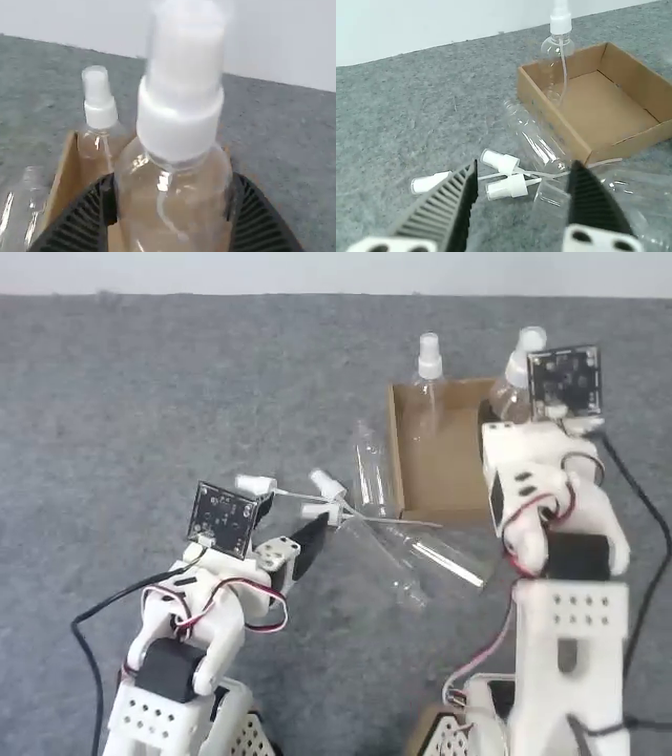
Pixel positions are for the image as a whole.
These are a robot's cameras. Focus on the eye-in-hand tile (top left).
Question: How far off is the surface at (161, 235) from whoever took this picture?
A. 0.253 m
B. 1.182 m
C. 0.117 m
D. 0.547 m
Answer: C

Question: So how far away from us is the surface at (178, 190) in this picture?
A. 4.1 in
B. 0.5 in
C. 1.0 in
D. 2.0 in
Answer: A

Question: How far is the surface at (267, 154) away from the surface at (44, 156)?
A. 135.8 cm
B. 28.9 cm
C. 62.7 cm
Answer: B

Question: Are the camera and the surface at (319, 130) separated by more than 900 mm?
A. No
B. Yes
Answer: A

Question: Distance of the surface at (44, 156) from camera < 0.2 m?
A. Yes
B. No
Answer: B

